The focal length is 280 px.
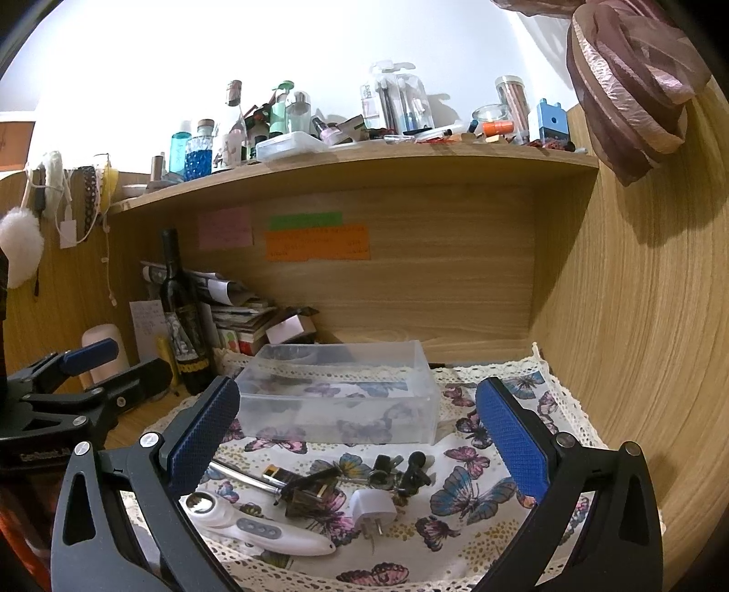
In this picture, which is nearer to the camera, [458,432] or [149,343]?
[458,432]

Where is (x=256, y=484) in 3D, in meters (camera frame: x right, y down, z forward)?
(-0.109, 0.197, 0.243)

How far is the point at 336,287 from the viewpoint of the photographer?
531 millimetres

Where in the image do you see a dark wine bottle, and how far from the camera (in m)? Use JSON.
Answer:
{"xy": [182, 319], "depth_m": 0.391}

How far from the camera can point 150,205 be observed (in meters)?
0.34

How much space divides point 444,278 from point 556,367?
253 mm

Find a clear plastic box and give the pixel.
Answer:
[337, 396]

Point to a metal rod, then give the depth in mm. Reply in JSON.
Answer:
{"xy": [242, 476], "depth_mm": 252}

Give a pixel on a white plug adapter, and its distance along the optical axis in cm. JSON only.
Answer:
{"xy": [374, 508], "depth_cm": 19.1}

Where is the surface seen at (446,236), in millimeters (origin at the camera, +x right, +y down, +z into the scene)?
(158, -116, 469)

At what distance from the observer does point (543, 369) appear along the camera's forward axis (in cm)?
37.6

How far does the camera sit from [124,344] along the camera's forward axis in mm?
395

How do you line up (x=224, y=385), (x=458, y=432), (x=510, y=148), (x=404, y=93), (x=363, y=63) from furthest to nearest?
(x=363, y=63) → (x=404, y=93) → (x=458, y=432) → (x=510, y=148) → (x=224, y=385)

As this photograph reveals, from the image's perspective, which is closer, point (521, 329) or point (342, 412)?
point (342, 412)

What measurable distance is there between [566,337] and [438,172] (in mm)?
301

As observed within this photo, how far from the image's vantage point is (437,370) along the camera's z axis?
18.37 inches

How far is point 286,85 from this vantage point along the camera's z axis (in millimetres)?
389

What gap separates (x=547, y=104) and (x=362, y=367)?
50.9 cm

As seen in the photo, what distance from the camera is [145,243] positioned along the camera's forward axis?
0.46m

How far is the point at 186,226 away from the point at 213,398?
0.61 meters

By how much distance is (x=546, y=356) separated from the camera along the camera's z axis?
1.275 feet

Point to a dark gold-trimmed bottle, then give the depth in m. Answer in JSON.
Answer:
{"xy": [310, 494], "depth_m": 0.227}

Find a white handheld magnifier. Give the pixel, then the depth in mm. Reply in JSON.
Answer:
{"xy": [255, 524], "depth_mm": 180}
